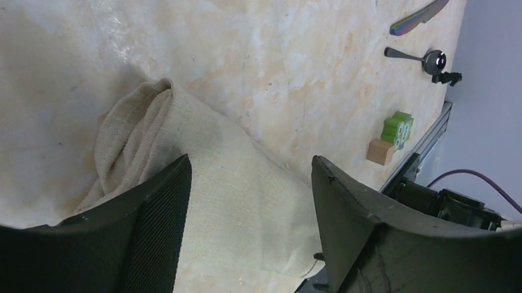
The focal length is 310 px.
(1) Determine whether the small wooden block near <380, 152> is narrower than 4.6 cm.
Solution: Yes
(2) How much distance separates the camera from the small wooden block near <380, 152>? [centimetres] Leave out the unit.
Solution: 39.7
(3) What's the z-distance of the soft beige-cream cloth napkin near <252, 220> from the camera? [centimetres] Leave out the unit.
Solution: 22.0
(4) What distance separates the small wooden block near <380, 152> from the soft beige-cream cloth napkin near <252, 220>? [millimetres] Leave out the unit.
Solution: 246
